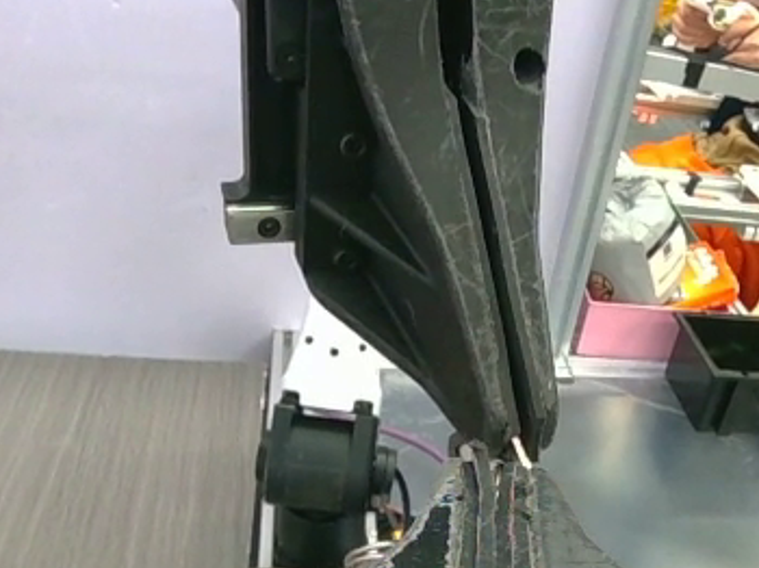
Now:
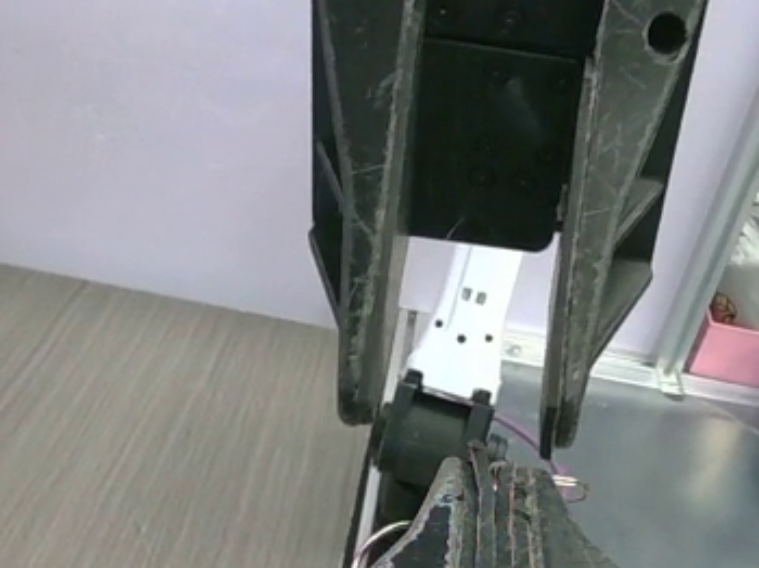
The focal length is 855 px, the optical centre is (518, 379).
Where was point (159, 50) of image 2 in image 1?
out of view
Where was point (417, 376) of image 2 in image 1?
[293, 396]
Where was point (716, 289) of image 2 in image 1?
[591, 268]
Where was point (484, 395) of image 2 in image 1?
[366, 406]
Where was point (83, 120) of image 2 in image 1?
out of view
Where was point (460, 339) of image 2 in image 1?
[333, 352]
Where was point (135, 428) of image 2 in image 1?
[0, 496]
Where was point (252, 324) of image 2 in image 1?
[117, 367]
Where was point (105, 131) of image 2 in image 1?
out of view
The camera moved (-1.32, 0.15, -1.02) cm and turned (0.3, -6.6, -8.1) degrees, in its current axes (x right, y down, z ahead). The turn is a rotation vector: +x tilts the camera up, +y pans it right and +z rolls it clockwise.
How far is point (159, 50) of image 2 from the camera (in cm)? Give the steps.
Same point in image 1: out of view, so can't triangulate
Estimated depth: about 72.6 cm
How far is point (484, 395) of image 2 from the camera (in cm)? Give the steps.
Same point in image 1: (366, 406)
Lens distortion: small
With the camera's turn undone = (366, 406) rotated by (-0.3, 6.6, 8.1) degrees = (463, 396)
Disparity in x = 463 - 484 = -21 px
Pixels from centre = 463 - 518 = -55 px
Depth = (focal length * move right - pixels from centre * move ahead) / disparity = (855 * (-1.32) - (-55) * (-1.02)) / (-21) = (-1128.6 - 56.1) / (-21) = -1184.7 / (-21) = 56.4 cm
